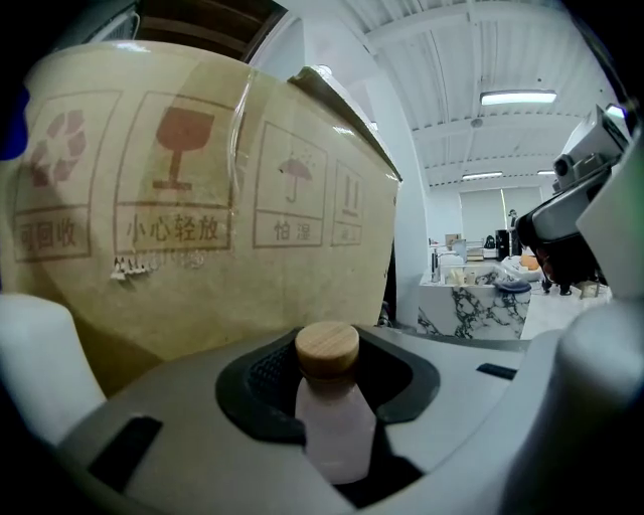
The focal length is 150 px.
If I'm looking through this camera, how far away is the surface at (227, 338)? In centimetres, please. Roughly is fine.
around 9 cm
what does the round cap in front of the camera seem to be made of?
light wood
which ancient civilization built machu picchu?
machu picchu was built by the inca in the 15th century.
closer to camera: the surface at (361, 200) or the box at (201, 201)?
the box at (201, 201)
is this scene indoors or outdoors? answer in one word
indoors
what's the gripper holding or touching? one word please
bottle
